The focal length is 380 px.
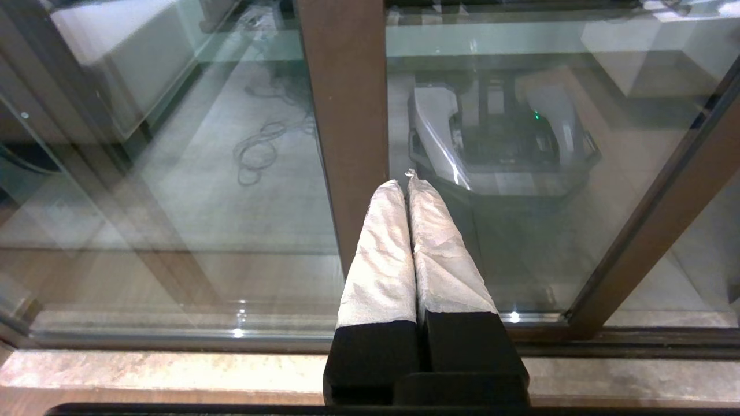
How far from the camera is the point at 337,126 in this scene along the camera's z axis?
0.223 meters

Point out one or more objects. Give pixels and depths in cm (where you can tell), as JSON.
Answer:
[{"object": "floor track", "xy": [174, 370]}, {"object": "plain brown stile", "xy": [347, 116], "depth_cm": 21.8}]

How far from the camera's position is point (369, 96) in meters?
0.210

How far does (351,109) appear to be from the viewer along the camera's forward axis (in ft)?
0.702

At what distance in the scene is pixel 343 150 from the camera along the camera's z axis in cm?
23.9
